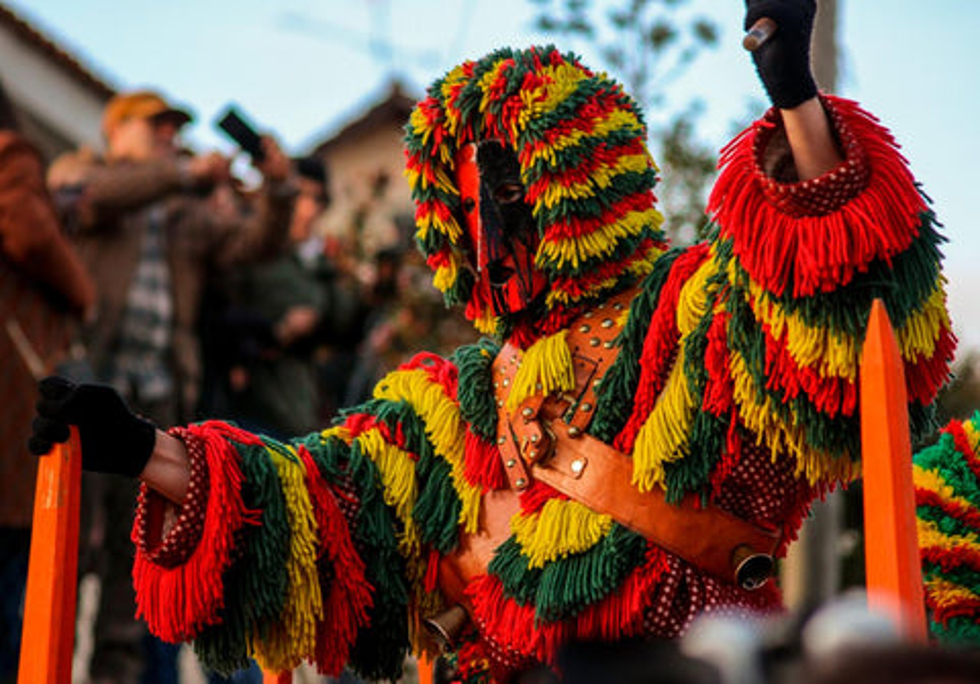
Query: How long is the mask please, in m?
Result: 0.23
Query: I'd like to know the distance between the mask near [499, 227] and the black glove near [94, 425]. [m]
Result: 0.59
Query: The black glove near [94, 425] less wide than 0.07 meters?
Result: nope
Query: how far away is the hat near [139, 109] from the fringed sleeve near [823, 284]
[m]
Result: 3.04
